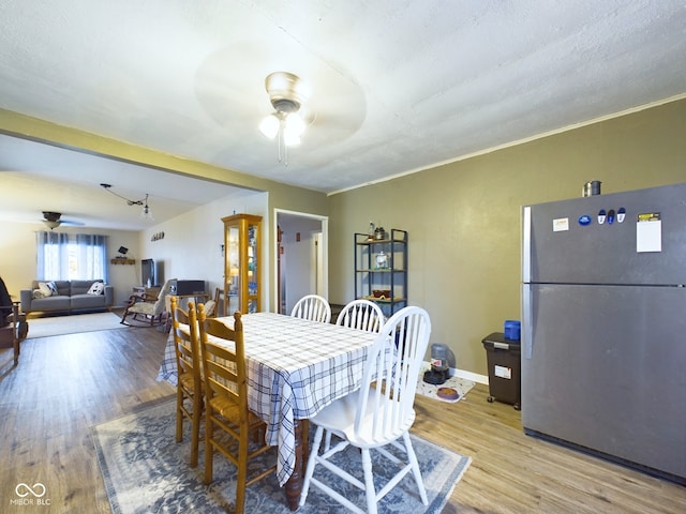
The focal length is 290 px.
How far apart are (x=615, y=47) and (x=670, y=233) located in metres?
1.05

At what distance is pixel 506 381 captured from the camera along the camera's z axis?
99.1 inches

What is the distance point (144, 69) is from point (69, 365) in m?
3.78

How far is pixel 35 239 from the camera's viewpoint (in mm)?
7547

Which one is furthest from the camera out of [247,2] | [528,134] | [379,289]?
[379,289]

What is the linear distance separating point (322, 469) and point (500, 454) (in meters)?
1.15

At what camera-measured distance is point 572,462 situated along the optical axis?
70.1 inches

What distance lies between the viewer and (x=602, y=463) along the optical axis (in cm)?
177

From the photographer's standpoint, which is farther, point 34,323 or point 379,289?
point 34,323

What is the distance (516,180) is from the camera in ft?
9.10

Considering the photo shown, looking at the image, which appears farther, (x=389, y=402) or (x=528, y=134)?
(x=528, y=134)

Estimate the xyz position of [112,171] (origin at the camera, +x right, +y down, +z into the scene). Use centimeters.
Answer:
(-279, -103, 348)

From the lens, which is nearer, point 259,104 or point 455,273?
point 259,104

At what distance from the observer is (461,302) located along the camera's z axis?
3131mm

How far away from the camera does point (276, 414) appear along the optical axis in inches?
50.1

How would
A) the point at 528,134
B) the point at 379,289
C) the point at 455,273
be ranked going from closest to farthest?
the point at 528,134
the point at 455,273
the point at 379,289

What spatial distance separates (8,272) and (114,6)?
9.61 meters

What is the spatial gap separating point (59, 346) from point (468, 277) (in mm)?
5900

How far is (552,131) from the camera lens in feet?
8.28

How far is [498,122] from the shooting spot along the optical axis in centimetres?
234

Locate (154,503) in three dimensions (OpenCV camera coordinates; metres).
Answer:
(-0.96, 1.25, 1.46)

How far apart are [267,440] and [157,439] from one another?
1306 mm

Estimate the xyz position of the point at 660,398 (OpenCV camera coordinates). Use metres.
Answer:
(1.77, 0.79, 1.61)
